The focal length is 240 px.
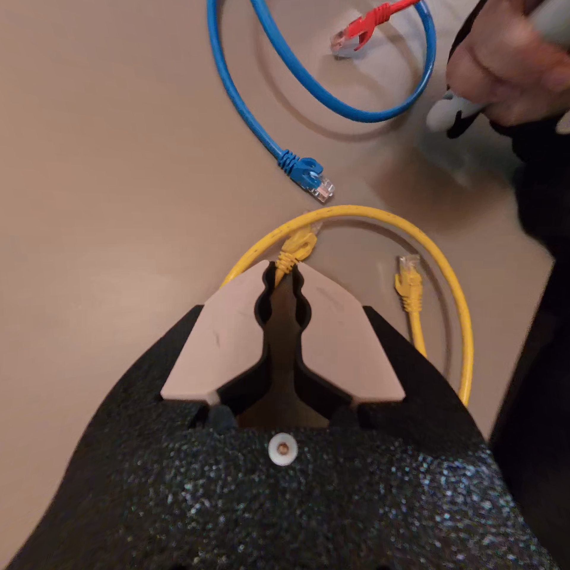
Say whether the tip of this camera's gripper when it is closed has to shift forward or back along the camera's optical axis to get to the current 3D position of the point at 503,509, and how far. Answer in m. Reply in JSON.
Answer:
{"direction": "back", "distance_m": 0.099}

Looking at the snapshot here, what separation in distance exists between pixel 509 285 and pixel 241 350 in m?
0.240

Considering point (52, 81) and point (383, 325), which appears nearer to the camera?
point (383, 325)

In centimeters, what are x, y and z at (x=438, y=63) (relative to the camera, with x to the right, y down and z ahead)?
(12.4, -18.0, 19.4)

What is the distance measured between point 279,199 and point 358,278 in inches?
2.99

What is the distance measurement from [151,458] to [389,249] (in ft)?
0.569

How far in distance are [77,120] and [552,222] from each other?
33.6 cm

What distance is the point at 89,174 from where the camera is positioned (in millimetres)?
128

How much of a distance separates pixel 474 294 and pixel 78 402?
0.271 metres

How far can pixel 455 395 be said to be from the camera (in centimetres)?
6.3

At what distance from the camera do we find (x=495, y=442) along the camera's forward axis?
21.2 cm

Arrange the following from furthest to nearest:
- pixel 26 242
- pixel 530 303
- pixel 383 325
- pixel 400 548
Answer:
1. pixel 530 303
2. pixel 26 242
3. pixel 383 325
4. pixel 400 548

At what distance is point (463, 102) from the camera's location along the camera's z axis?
5.74 inches

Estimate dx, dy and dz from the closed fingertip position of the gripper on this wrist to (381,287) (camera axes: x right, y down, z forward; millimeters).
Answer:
(70, 13, 28)

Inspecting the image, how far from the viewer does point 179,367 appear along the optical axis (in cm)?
7.0

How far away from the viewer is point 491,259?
7.80 inches

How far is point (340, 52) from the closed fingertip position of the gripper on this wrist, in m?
0.159

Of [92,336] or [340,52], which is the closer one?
[92,336]

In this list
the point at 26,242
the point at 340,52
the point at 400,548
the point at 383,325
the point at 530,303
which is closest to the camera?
the point at 400,548

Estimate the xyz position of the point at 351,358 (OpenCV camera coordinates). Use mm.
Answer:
(20, 22, 73)

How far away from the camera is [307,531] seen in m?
0.039

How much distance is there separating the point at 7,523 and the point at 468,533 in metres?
0.188

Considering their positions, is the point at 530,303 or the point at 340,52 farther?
the point at 530,303

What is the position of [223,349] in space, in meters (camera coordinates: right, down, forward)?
(-0.019, 0.020, 0.075)

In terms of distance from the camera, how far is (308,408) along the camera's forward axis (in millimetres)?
151

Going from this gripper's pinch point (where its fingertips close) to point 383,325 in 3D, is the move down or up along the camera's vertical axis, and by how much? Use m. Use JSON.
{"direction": "down", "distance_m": 0.025}

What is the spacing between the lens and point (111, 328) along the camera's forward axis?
0.126 m
